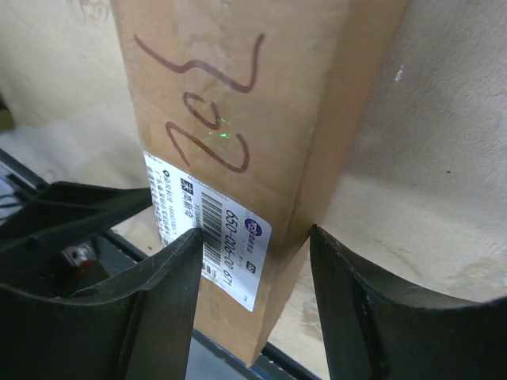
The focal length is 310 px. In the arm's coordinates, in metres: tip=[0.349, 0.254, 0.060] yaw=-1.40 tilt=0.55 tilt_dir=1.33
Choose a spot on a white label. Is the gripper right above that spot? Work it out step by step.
White label: at (236, 235)
Where the gripper would land: (256, 232)
Gap right in the picture ~ 0.000 m
Gap up in the picture ~ 0.012 m
Picture right, in the arm's axes = (cos(yaw), sin(yaw)) = (cos(-1.40), sin(-1.40)) = (0.170, -0.985)
Picture up, in the arm's axes = (-sin(yaw), cos(yaw)) = (0.985, 0.170)
Move = gap right * picture right + gap up * picture up = 0.000 * (0.170, -0.985) + 0.012 * (0.985, 0.170) = (0.012, 0.002) m
Goal = tip + move = (0.349, 0.254) + (0.012, 0.002) = (0.361, 0.256) m
Distance to move = sqrt(0.012**2 + 0.002**2) = 0.012 m
Lined up (within 0.02 m)? 0.012 < 0.02, so yes
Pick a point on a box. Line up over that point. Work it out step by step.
Box: at (250, 90)
Where the gripper would land: (256, 232)
Gap right in the picture ~ 0.009 m
Gap up in the picture ~ 0.076 m
Picture right, in the arm's axes = (cos(yaw), sin(yaw)) = (cos(-1.40), sin(-1.40)) = (0.170, -0.985)
Picture up, in the arm's axes = (-sin(yaw), cos(yaw)) = (0.985, 0.170)
Move = gap right * picture right + gap up * picture up = 0.009 * (0.170, -0.985) + 0.076 * (0.985, 0.170) = (0.076, 0.004) m
Goal = tip + move = (0.349, 0.254) + (0.076, 0.004) = (0.425, 0.258) m
Distance to move = sqrt(0.076**2 + 0.004**2) = 0.076 m
Lined up already (within 0.02 m)? 0.076 >= 0.02, so no
